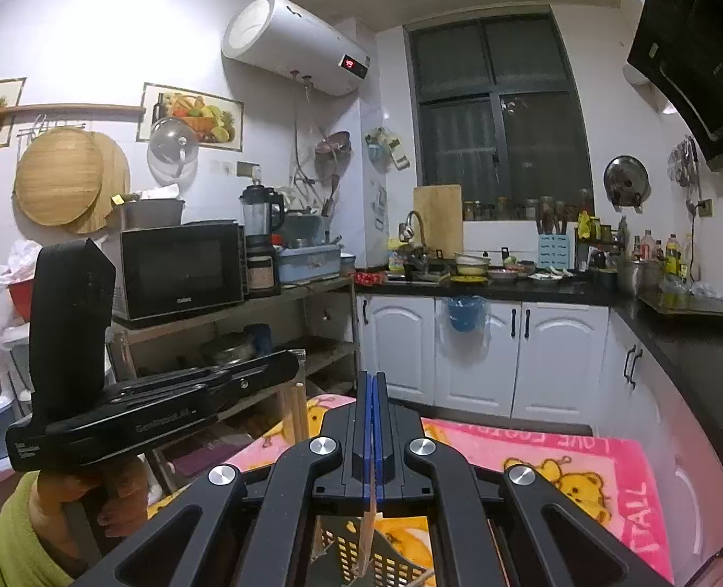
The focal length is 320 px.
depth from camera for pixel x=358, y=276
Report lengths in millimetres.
1650 millimetres

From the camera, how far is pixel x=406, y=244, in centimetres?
182.7 centimetres

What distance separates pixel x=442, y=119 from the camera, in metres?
1.978 metres

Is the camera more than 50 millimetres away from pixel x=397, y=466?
yes

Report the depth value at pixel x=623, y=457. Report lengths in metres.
0.398 metres

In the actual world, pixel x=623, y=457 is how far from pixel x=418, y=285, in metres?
1.178 metres

